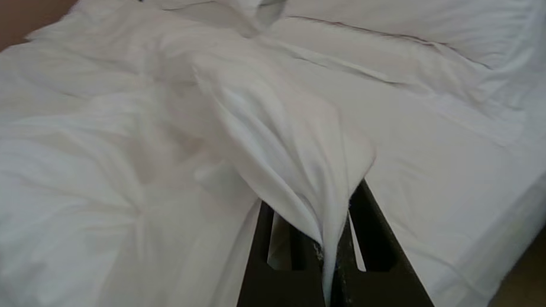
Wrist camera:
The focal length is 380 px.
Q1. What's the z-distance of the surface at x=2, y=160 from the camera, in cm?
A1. 48.8cm

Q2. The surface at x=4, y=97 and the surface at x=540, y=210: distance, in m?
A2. 1.389m

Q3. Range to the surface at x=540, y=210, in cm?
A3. 75.1cm

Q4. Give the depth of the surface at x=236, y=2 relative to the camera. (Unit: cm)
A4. 122.7cm

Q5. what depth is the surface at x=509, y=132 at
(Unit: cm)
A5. 75.4cm

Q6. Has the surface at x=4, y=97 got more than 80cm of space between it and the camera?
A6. yes

